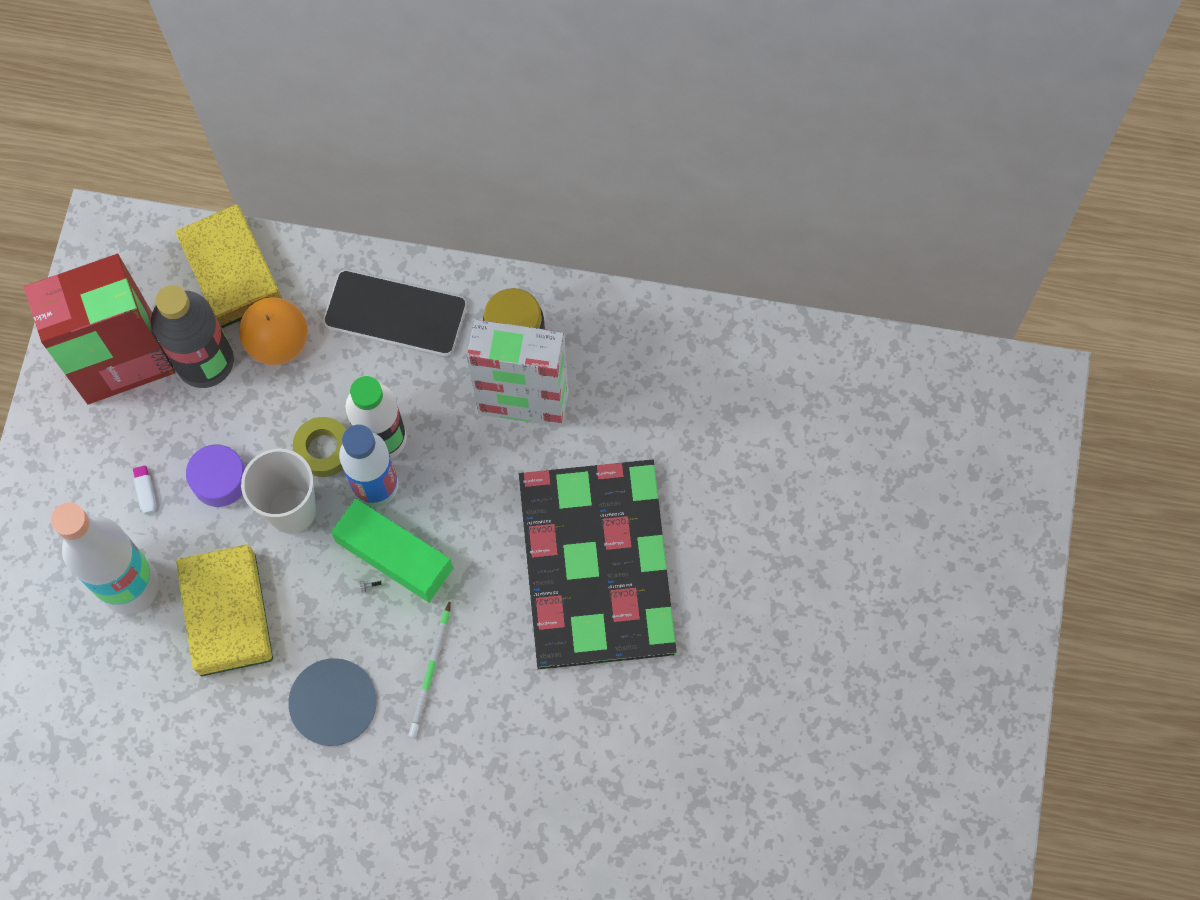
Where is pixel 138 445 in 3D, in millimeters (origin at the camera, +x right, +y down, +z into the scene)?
(-470, -5, 2038)

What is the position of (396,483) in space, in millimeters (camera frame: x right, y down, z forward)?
(-204, 34, 2005)

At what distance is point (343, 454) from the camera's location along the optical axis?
6.276ft

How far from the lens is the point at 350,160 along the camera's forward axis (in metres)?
2.613

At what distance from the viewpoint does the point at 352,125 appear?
2515 millimetres

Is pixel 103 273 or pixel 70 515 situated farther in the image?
pixel 103 273

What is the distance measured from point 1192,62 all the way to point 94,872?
6.636ft

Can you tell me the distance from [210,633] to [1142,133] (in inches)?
67.03

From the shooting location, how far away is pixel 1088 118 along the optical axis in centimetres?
217.8

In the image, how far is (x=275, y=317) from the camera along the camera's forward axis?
201.3cm

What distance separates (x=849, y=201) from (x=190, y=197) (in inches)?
40.93

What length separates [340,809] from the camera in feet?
6.291

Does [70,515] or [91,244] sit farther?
[91,244]

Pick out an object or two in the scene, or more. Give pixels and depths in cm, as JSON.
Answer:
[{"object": "bottle", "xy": [105, 559], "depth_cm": 183.7}]

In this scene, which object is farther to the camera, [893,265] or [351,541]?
[893,265]

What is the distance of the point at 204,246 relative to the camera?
2.073 meters

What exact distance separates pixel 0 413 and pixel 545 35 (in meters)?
1.096

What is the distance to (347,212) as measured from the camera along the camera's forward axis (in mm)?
2772
